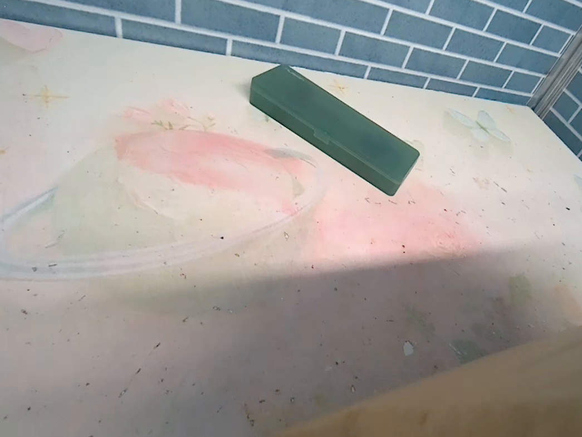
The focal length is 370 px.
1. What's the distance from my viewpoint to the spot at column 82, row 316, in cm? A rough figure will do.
26 cm
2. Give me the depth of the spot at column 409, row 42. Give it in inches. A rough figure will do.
24 in
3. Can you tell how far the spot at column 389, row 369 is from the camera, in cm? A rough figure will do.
27 cm
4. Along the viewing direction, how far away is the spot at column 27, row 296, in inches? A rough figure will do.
10 in
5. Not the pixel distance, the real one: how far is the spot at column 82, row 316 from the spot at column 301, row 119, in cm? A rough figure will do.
27 cm
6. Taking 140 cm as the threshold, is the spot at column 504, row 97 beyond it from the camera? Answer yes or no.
no
